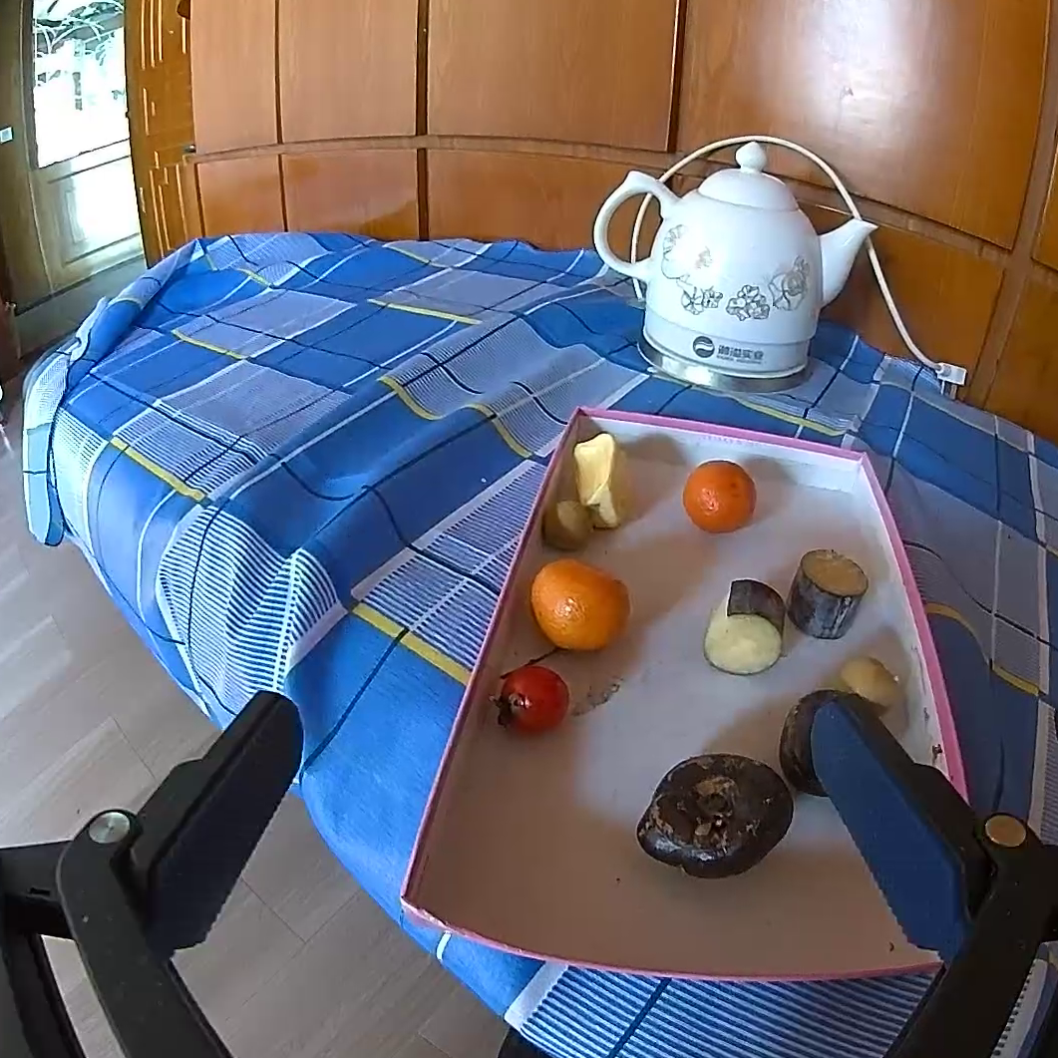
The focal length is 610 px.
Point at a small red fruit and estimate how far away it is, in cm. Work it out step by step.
Position in the image: (535, 700)
Edge pixels: (531, 664), (531, 732)
Span in the image = 732 - 664 = 68 px
Physical span: about 2.5 cm
Depth = focal length * physical span / span in the image = 610 * 2.5 / 68 = 22.4 cm
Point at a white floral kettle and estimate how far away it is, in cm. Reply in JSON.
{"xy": [740, 277], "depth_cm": 41.7}
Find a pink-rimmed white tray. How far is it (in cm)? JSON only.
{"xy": [529, 858], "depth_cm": 18.5}
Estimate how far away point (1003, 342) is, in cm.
47.9
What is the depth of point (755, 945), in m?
0.158
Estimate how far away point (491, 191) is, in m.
0.732
